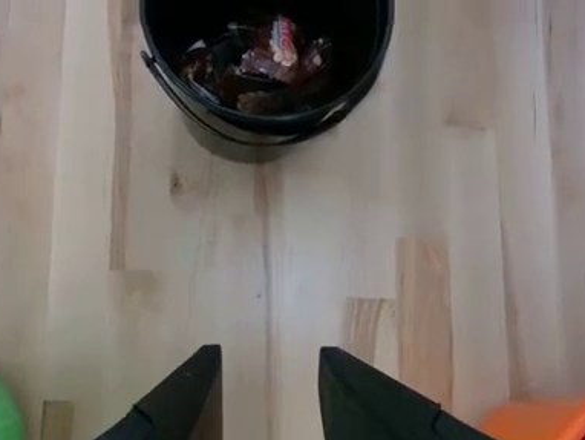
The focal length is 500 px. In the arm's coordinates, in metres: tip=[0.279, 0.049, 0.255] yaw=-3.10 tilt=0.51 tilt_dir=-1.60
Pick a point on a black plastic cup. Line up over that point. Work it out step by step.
Black plastic cup: pixel (242, 137)
Spot straight below the gripper: (230, 364)
Offset right in the picture ≈ 0.004 m
Offset up in the picture ≈ 0.132 m
Picture right, in the arm's axes = (cos(yaw), sin(yaw)) = (cos(-3.10), sin(-3.10)) = (-0.999, -0.042)
Picture up, in the arm's axes = (-sin(yaw), cos(yaw)) = (0.042, -0.999)
Move = offset right · picture right + offset up · picture up = 0.004 · (-0.999, -0.042) + 0.132 · (0.042, -0.999) = (0.002, -0.132) m
Goal = tip + move = (0.279, 0.049) + (0.002, -0.132) = (0.281, -0.083) m
Distance to move = √(0.002² + (-0.132)²) = 0.132 m
Already lined up (within 0.02 m)? 0.132 ≥ 0.02, so no
